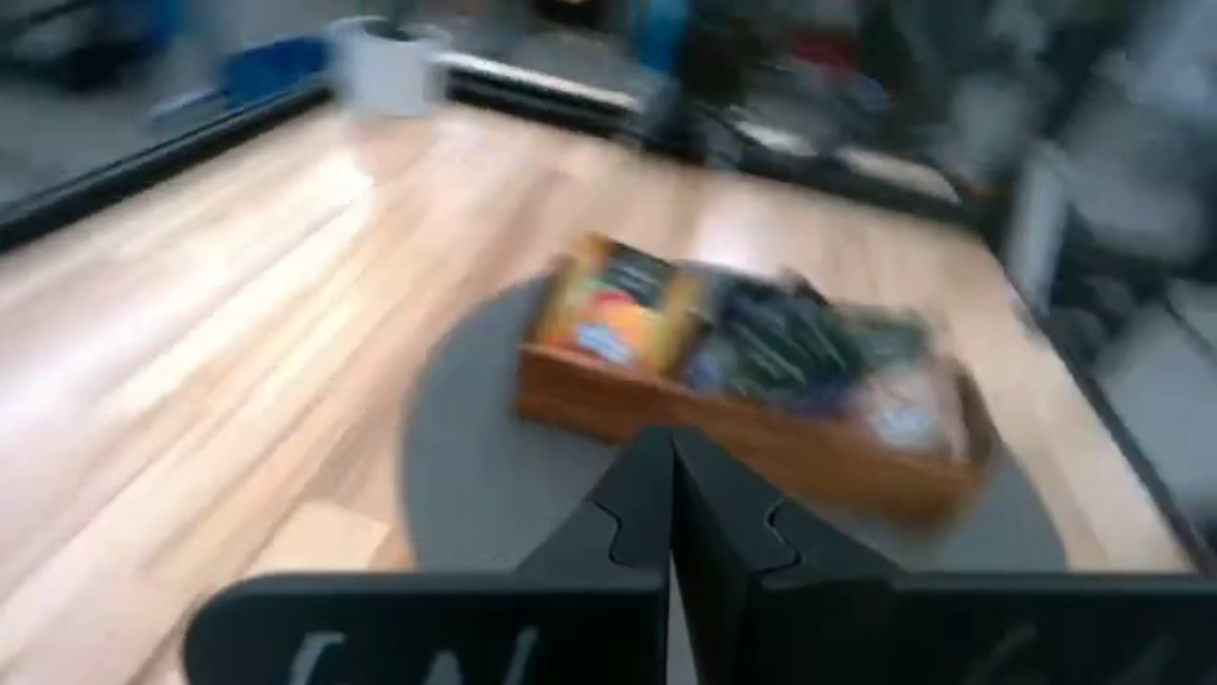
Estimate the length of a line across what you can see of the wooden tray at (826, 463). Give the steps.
Actual span ≈ 24.9 cm
Opposite edges: (516, 385), (997, 451)
Apparent span = √((997 - 516)² + (451 - 385)²) = 486 px
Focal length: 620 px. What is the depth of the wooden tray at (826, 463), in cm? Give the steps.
Depth = focal length · actual span / apparent span = 620 · 24.9 / 486 = 31.8 cm
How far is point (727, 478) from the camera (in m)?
0.081
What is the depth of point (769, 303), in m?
0.326
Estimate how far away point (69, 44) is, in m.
2.347
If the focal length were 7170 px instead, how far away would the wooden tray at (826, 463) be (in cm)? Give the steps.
Depth = focal length · actual span / apparent span = 7170 · 24.9 / 486 = 367.4 cm
